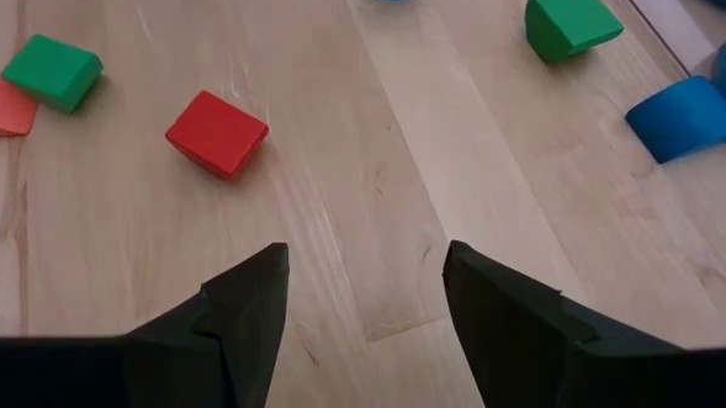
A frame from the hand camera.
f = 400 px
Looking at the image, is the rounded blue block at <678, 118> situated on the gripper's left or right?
right
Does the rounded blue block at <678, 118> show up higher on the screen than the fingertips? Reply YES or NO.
YES
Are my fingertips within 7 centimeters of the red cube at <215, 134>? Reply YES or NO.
NO
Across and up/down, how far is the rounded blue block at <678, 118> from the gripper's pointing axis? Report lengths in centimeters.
14.4 centimeters right, then 2.2 centimeters up
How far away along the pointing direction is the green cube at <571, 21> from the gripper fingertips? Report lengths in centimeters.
11.9 centimeters
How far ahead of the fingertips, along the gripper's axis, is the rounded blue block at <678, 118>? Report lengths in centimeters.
8.4 centimeters
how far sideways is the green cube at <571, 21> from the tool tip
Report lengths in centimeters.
10.7 centimeters right
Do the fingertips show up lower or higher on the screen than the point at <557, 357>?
higher
